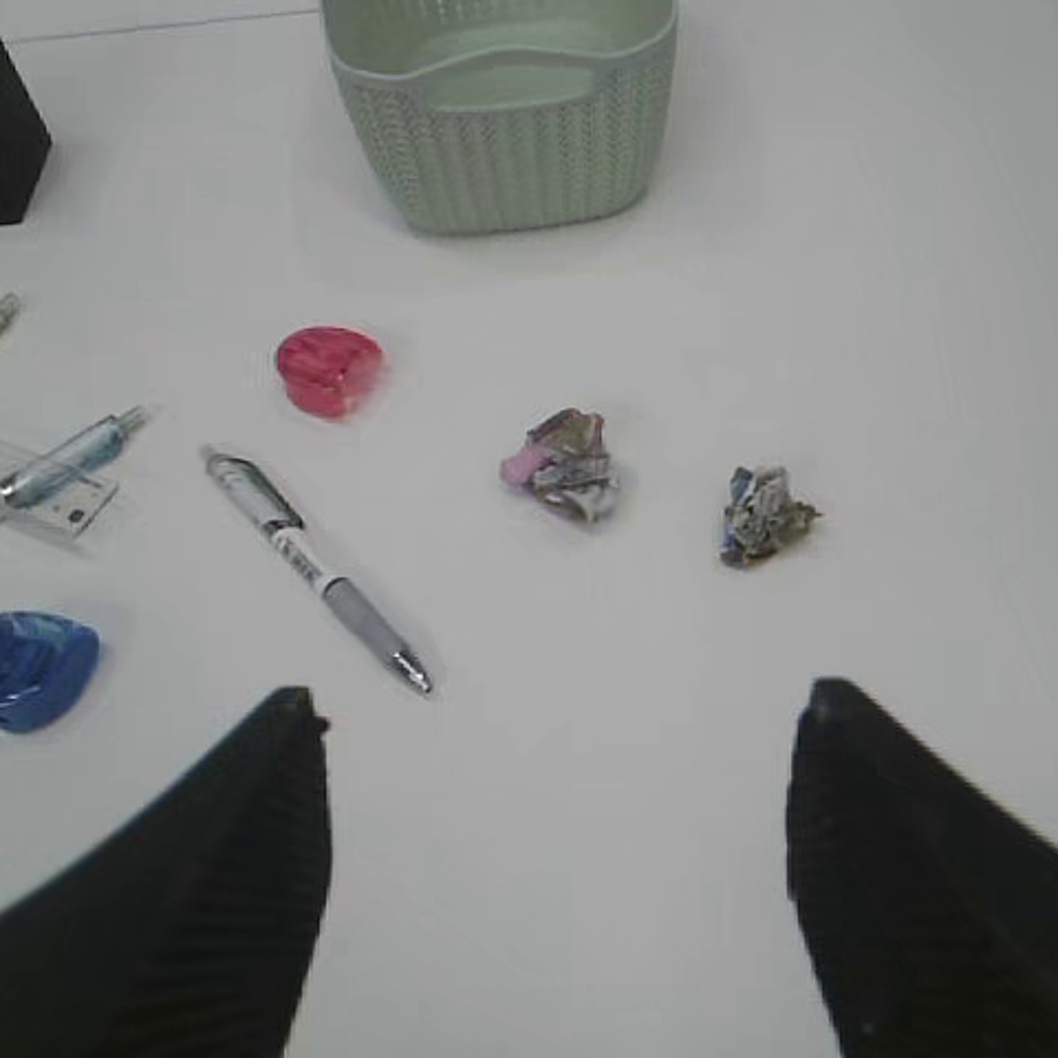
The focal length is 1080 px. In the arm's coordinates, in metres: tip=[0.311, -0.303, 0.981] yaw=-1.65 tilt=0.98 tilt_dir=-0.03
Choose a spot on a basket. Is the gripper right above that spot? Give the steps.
Basket: pixel (508, 115)
Going straight down, the gripper lands at: (599, 980)
Error right in the picture ≈ -0.025 m
Error up in the picture ≈ 0.319 m
Picture right, in the arm's axes = (cos(yaw), sin(yaw)) = (cos(-1.65), sin(-1.65)) = (-0.079, -0.997)
Picture up, in the arm's axes = (-sin(yaw), cos(yaw)) = (0.997, -0.079)
Move = error right × picture right + error up × picture up = -0.025 × (-0.079, -0.997) + 0.319 × (0.997, -0.079) = (0.320, 0.000) m
Goal = tip + move = (0.311, -0.303) + (0.320, 0.000) = (0.631, -0.303) m
Length of the move = √(0.320² + 0.000²) = 0.320 m
Lined up (within 0.02 m)? 0.320 ≥ 0.02, so no
